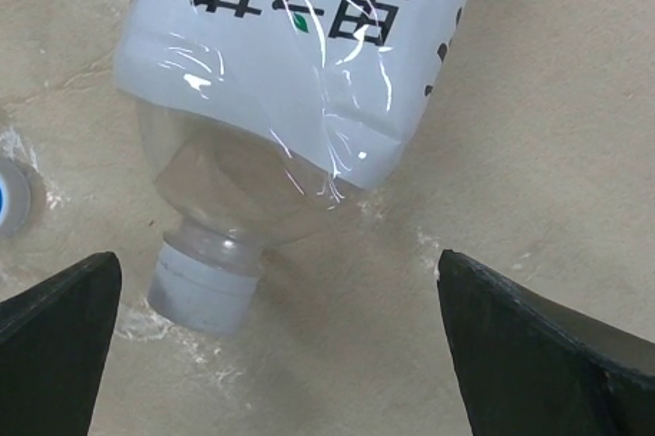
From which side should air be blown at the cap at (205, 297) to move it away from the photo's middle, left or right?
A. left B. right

B

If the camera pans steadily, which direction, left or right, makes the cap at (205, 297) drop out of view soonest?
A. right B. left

A

